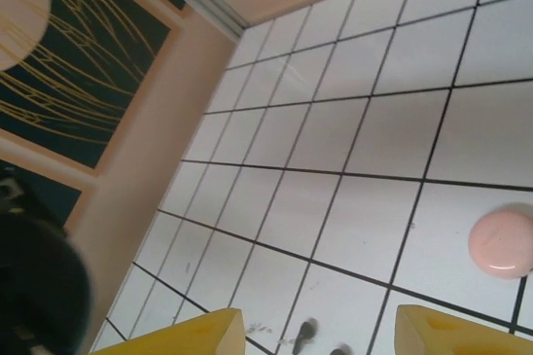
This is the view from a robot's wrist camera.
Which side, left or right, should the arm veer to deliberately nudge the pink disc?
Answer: right
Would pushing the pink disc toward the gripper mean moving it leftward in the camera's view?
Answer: yes
